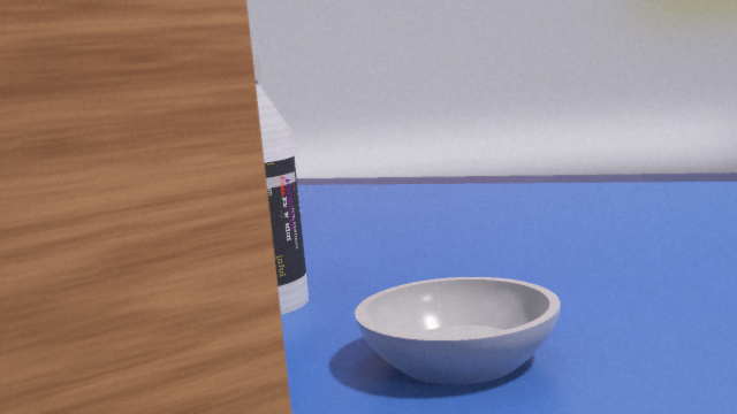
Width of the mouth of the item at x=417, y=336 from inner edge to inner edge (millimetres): 73
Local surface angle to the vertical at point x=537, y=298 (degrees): 15
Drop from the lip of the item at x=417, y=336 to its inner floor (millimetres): 18
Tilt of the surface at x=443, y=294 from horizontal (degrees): 67
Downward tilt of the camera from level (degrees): 10
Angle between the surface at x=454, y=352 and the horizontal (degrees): 71
